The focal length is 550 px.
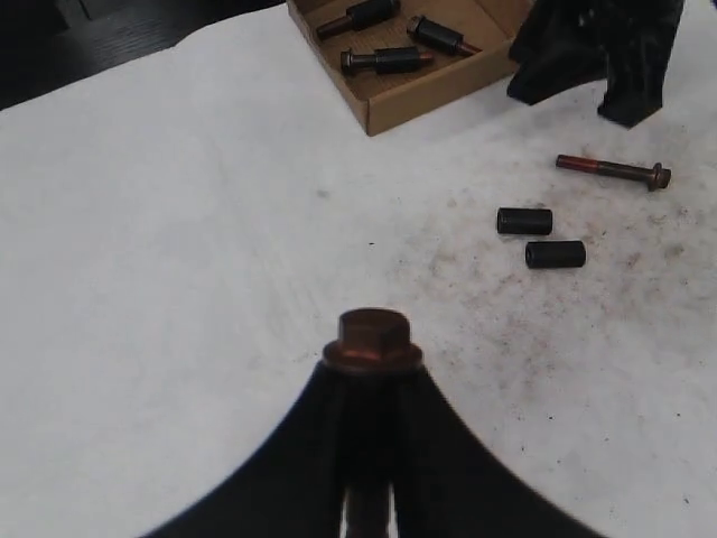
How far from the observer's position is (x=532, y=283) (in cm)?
36.3

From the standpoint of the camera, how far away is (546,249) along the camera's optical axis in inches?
14.08

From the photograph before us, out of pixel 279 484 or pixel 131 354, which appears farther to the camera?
pixel 131 354

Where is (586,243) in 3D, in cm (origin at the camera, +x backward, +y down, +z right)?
(-37.5, -0.1, 15.3)

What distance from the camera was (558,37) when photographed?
305mm

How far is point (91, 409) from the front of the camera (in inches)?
13.23

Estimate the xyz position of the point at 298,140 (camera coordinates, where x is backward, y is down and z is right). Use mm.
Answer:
(-421, -79, -46)

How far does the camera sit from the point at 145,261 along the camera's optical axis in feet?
1.243

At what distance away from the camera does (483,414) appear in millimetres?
328

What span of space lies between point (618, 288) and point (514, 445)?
0.407 ft

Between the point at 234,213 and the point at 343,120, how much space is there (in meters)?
0.112

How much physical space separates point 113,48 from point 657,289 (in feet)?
1.500

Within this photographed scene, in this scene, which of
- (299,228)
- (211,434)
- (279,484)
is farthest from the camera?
(299,228)

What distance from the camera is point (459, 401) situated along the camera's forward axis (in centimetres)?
33.1

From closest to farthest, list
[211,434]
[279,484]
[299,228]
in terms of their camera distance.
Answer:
[279,484] → [211,434] → [299,228]

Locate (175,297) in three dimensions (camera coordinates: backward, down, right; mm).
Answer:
(-366, 35, -121)

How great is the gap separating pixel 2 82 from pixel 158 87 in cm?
13.1

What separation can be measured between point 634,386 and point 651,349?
0.027m

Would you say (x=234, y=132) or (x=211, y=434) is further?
(x=234, y=132)

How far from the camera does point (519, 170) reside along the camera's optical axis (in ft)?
1.322

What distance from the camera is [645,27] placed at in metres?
0.259

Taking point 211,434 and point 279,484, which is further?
point 211,434

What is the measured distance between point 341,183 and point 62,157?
212 mm
